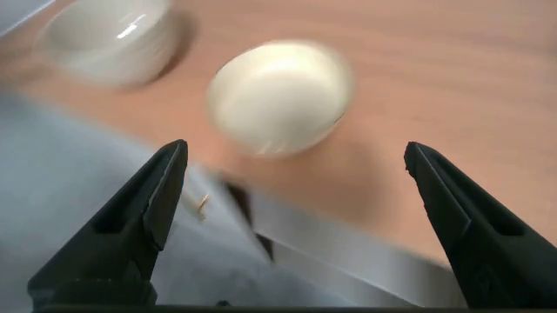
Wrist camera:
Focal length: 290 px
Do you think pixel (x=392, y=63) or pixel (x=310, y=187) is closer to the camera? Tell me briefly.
Pixel (x=310, y=187) is nearer the lens.
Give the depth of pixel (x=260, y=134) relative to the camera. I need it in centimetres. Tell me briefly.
The camera is 28.4 cm from pixel (x=260, y=134).
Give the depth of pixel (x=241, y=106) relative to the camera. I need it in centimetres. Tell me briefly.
I'd estimate 30.7 cm.
